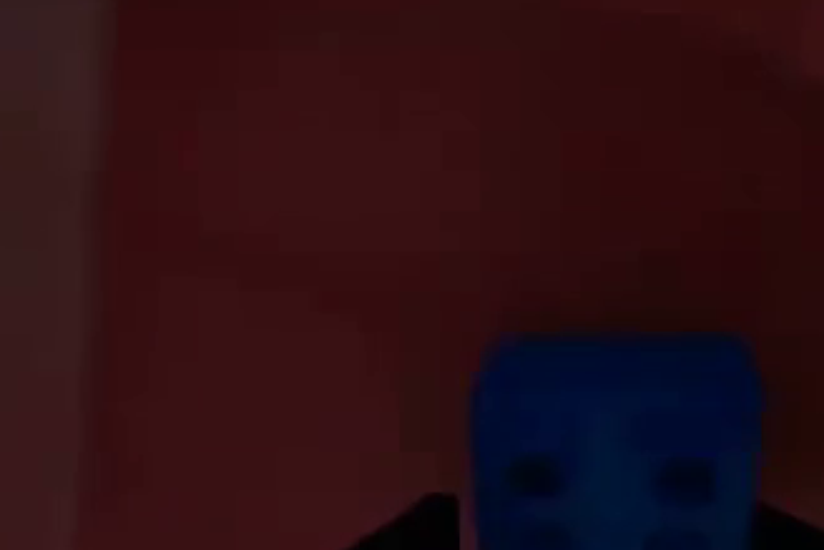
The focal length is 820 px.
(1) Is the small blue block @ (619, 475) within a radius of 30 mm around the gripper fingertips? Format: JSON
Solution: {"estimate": true}
